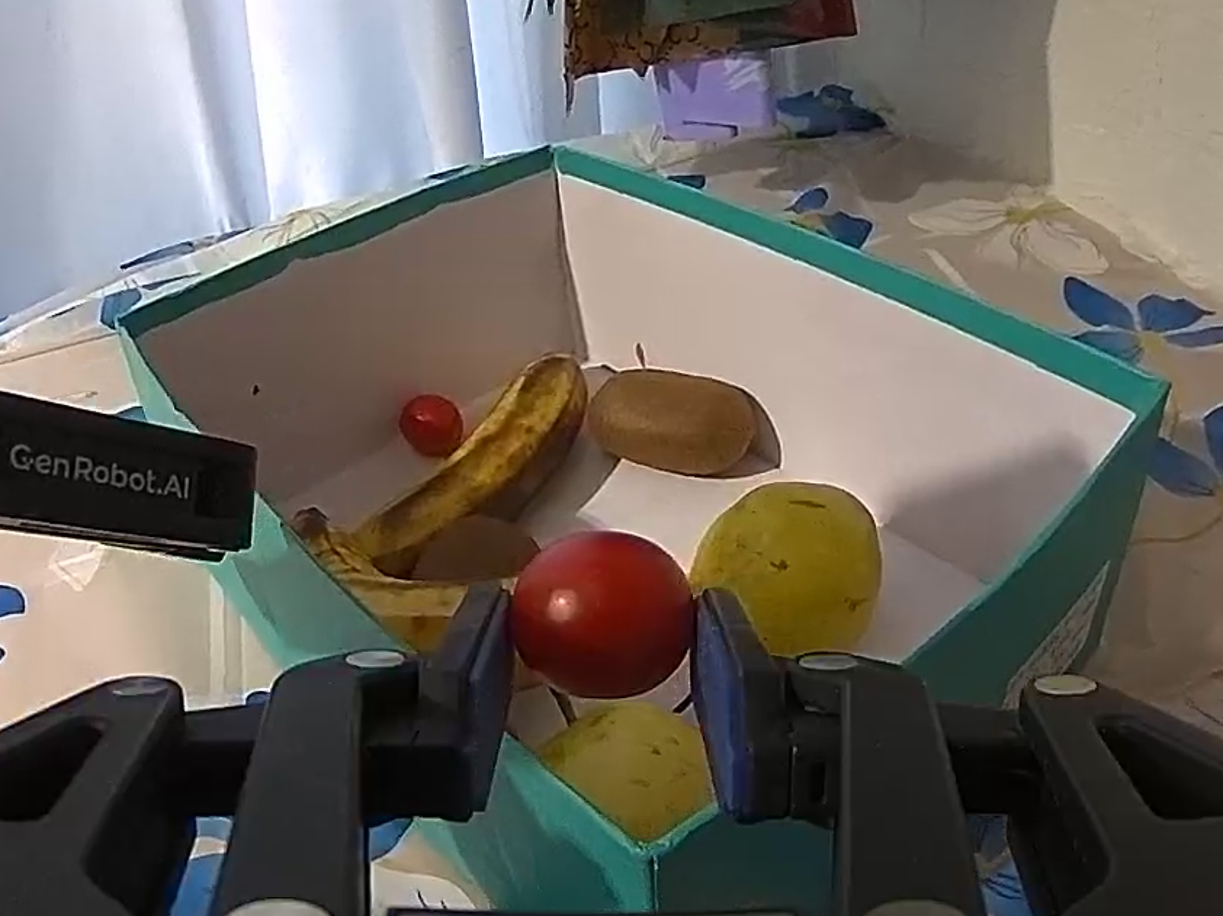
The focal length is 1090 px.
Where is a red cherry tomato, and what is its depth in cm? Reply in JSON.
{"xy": [603, 617], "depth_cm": 13.3}
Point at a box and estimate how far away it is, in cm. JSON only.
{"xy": [991, 440], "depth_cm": 34.3}
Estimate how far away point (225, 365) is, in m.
0.404
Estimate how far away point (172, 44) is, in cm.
63.8
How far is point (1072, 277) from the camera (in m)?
0.544
